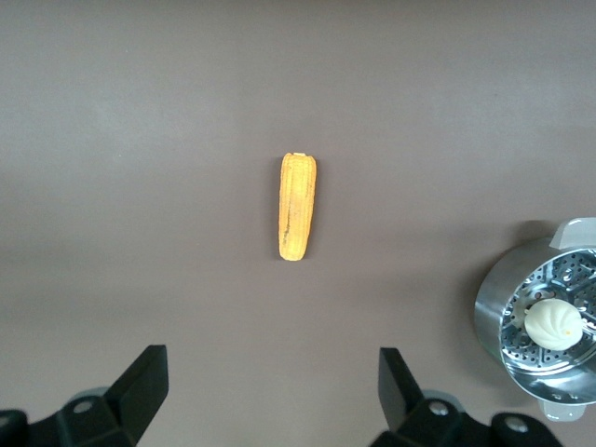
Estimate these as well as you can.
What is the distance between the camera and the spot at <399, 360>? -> Close to 13.4 centimetres.
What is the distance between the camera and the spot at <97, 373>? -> Close to 59.4 centimetres.
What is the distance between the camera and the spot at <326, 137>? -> Close to 53.1 centimetres.
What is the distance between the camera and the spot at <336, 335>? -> Close to 58.5 centimetres.
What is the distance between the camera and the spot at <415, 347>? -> Close to 59.0 centimetres.
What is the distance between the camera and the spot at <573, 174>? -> Close to 54.3 centimetres.
